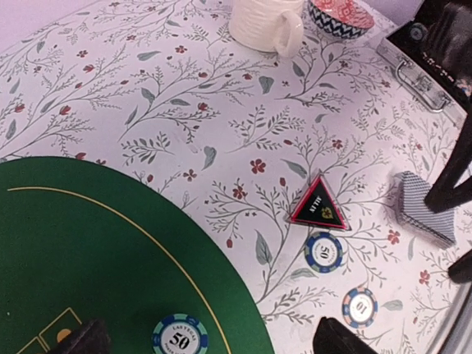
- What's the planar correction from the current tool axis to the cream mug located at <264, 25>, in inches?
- 2.6in to the right / 5.9in up
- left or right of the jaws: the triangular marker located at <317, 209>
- right
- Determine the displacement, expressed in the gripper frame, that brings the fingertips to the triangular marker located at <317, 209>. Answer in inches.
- 4.0in to the right / 1.4in down / 6.4in forward
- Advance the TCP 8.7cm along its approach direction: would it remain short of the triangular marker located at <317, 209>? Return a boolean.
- true
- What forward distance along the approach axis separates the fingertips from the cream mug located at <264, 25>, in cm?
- 30.8cm
